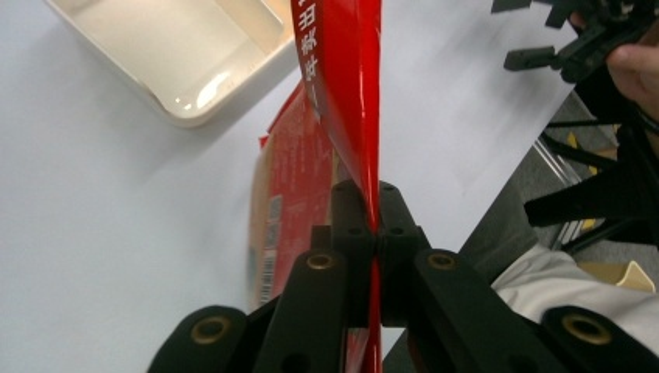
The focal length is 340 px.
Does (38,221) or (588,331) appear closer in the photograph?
(588,331)

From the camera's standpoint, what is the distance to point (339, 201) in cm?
9.6

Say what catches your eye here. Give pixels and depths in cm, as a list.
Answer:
- bag (350, 100): 9.1 cm

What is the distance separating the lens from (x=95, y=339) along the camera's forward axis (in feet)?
0.792

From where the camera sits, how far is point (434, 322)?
61 mm

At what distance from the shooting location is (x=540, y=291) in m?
0.431

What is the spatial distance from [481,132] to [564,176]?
1.152 m

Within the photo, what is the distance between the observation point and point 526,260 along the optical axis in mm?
504

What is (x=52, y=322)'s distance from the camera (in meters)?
0.234

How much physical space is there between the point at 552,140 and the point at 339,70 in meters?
1.459

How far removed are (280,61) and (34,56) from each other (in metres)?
0.187

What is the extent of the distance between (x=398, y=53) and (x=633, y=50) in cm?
21.0

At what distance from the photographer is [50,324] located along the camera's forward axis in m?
0.233

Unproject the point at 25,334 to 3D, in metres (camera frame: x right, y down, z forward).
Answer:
(-0.206, 0.100, 0.228)

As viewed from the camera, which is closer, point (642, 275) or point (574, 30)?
point (574, 30)

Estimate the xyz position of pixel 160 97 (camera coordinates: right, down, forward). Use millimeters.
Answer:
(-139, -74, 277)

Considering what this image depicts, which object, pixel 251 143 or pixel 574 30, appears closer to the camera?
pixel 251 143

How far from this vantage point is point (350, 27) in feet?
0.286
